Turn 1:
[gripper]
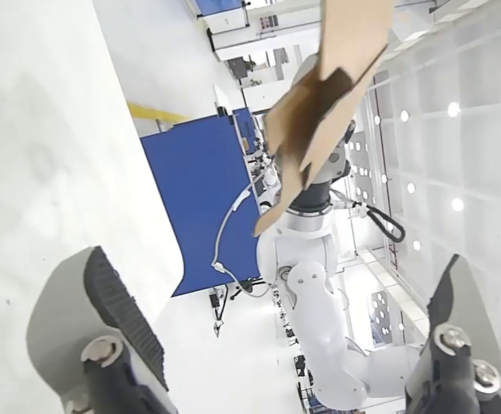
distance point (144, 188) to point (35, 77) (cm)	22.5
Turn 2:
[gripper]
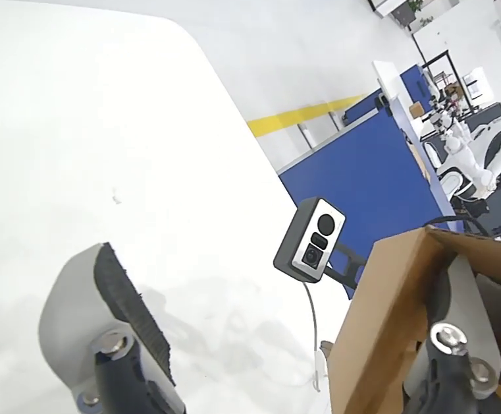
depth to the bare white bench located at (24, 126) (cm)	32.4
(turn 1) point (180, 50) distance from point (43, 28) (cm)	442.3
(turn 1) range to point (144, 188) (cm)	57.3
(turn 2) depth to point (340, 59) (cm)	367.8
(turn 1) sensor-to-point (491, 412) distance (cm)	6.2
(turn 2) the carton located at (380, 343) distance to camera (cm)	11.1
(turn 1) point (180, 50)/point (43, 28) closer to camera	point (43, 28)
